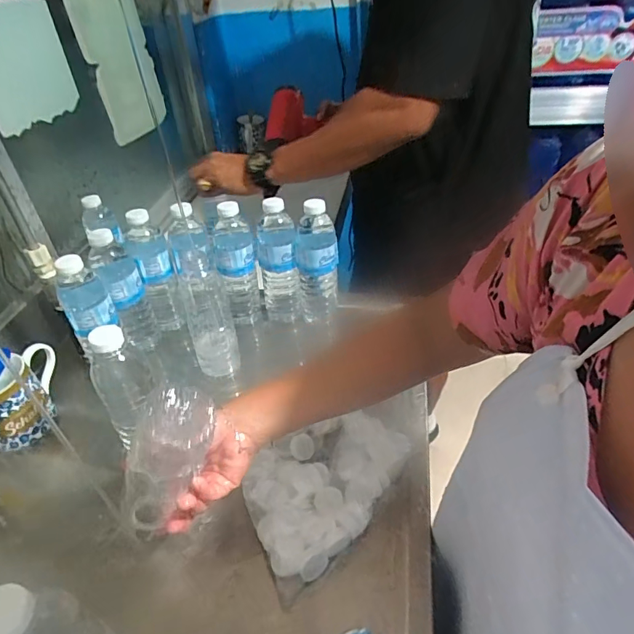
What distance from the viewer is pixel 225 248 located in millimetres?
682

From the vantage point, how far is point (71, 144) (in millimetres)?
823

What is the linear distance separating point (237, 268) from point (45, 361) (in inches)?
11.78

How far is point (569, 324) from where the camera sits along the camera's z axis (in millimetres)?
260

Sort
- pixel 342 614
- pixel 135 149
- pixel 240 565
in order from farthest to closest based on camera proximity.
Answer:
pixel 135 149 → pixel 240 565 → pixel 342 614

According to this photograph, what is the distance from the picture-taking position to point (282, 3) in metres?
1.316

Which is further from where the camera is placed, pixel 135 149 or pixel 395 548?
pixel 135 149

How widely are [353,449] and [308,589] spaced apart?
156 mm

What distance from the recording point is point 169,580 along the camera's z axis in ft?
1.492

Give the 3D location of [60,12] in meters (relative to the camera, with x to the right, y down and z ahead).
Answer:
(-0.457, -0.541, 0.796)

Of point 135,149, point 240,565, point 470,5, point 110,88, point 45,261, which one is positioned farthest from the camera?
point 135,149

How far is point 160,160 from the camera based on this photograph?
1.080 m

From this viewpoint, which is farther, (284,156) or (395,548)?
(284,156)

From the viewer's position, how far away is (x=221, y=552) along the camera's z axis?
48.6 cm

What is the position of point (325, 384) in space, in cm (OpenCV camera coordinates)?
(0.9, 7.0, 46.8)

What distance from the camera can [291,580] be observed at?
1.483 ft

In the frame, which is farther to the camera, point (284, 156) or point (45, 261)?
point (284, 156)

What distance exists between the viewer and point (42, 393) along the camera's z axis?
23.54 inches

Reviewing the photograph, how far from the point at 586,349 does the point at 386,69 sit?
2.010 feet

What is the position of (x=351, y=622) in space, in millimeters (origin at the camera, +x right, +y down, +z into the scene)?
(32, 291, 426)

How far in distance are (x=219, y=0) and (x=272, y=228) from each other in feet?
2.939

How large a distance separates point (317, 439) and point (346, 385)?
130 millimetres

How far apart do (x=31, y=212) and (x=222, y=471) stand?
0.563 metres
